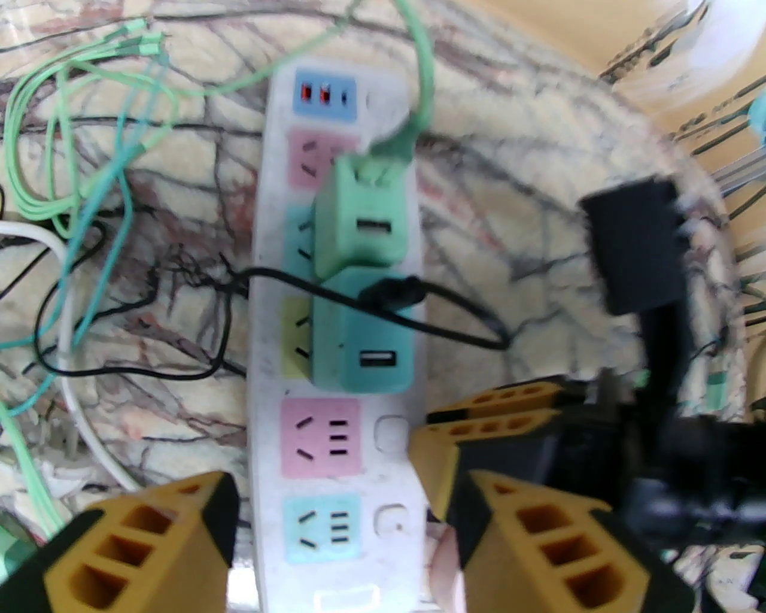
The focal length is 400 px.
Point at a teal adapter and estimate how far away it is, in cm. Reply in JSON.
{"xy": [360, 354], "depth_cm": 12.4}
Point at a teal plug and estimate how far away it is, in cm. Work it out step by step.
Pixel: (360, 211)
Endpoints: (360, 156), (360, 265)
Size in pixels = 265 − 156 = 109 px
True size ≈ 3.8 cm
Distance = focal length × true size / size in pixels = 400 × 3.8 / 109 = 13.9 cm
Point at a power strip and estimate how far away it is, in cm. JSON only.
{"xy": [339, 501], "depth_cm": 15.3}
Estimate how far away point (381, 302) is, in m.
0.121
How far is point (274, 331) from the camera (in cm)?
16.0
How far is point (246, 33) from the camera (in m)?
0.222
